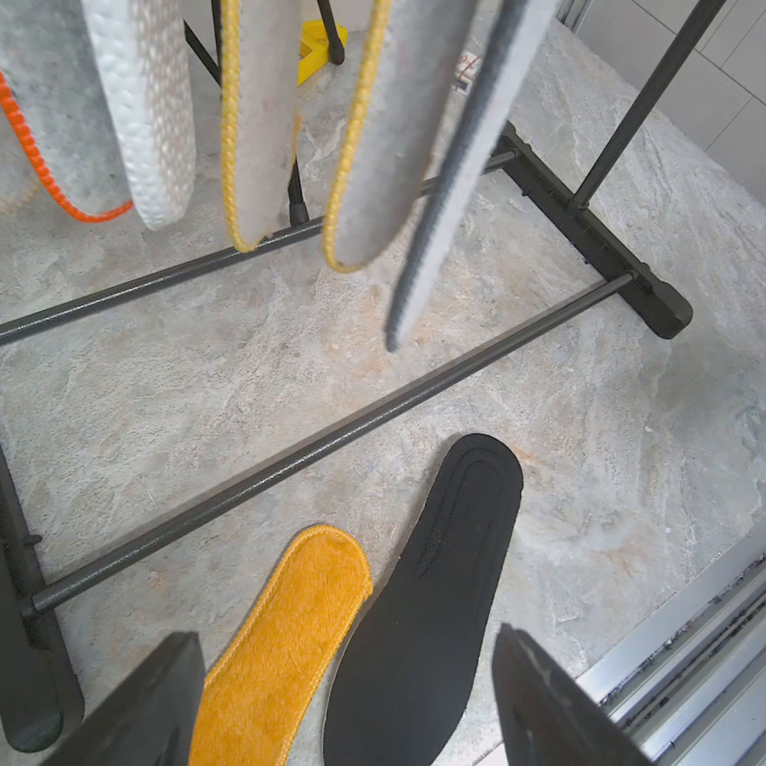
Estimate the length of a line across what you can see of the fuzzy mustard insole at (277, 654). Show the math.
Actual size ≈ 5.7 cm
Opposite edges: (238, 634), (322, 677)
Size in pixels = √((322 − 238)² + (677 − 634)²) = 94 px
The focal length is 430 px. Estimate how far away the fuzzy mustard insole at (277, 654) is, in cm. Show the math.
Depth = focal length × actual size ÷ size in pixels = 430 × 5.7 ÷ 94 = 26.1 cm
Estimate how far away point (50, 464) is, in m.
0.29
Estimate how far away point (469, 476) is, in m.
0.32
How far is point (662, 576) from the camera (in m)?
0.32
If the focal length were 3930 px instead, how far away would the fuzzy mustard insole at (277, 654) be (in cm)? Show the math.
Depth = focal length × actual size ÷ size in pixels = 3930 × 5.7 ÷ 94 = 238.3 cm
